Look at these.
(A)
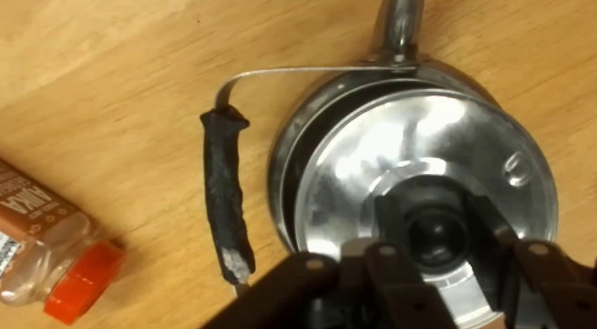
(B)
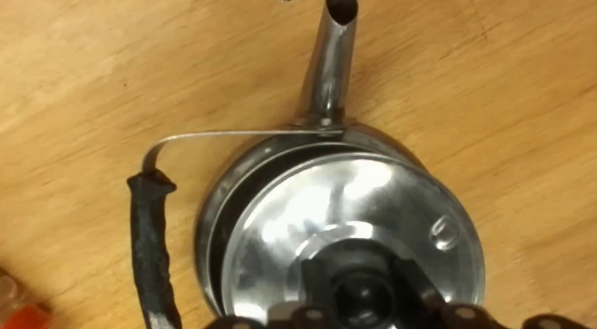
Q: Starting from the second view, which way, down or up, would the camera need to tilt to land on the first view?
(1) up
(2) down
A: (2)
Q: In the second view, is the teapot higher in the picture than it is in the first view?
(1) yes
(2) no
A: (2)
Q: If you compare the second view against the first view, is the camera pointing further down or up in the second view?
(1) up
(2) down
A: (1)
